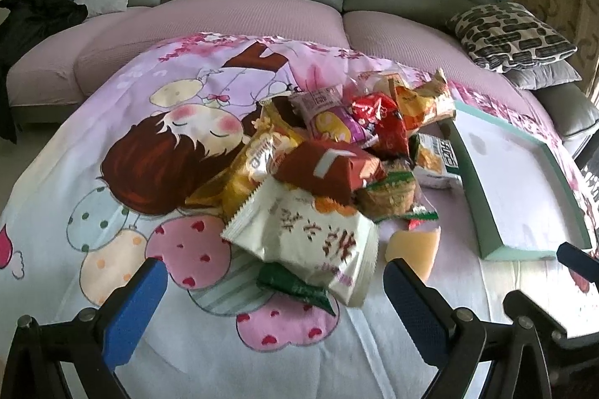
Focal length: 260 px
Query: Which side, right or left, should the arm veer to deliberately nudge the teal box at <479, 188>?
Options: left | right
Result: right
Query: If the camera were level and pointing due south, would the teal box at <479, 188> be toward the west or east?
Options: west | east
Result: west
